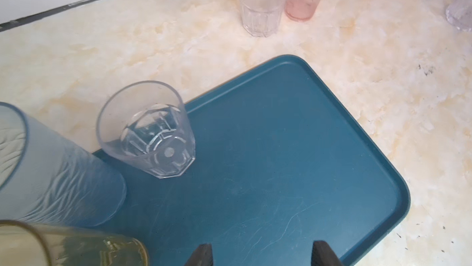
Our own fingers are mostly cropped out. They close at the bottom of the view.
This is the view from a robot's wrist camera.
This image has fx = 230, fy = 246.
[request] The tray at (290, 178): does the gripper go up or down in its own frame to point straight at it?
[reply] Move down.
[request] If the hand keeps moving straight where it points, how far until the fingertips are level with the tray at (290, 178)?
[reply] I'd say 171 millimeters.
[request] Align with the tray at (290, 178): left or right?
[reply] Right, that's it.
